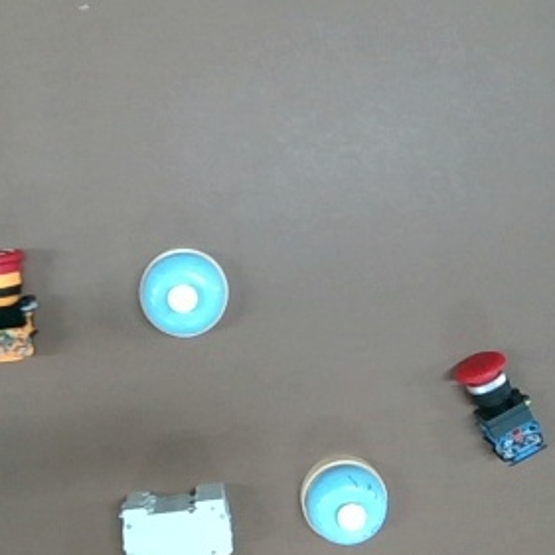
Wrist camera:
**Please work out how wide the glossy blue dome-shaped bell located at x=182, y=281 is. (in mm) Leave out the unit.**
61

**Say the depth of the glossy blue dome-shaped bell located at x=182, y=281. (in mm) Leave out the unit.**
525

